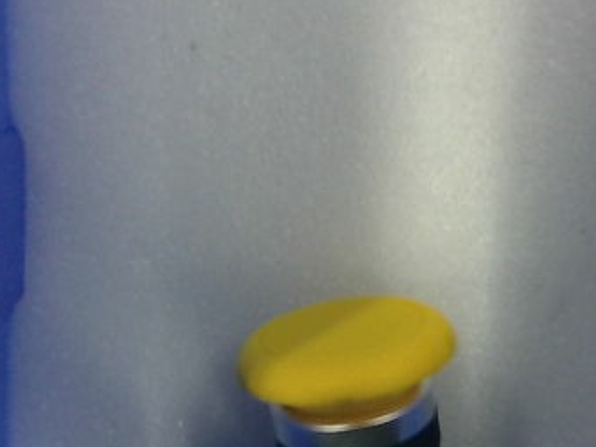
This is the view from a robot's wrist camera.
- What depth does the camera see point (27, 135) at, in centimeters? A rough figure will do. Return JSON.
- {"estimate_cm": 16}
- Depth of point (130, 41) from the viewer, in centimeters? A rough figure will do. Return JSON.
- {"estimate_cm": 16}
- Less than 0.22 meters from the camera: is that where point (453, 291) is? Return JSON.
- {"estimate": true}
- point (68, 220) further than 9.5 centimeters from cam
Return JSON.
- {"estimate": true}
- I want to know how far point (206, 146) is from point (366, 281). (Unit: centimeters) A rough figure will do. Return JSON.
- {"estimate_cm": 4}
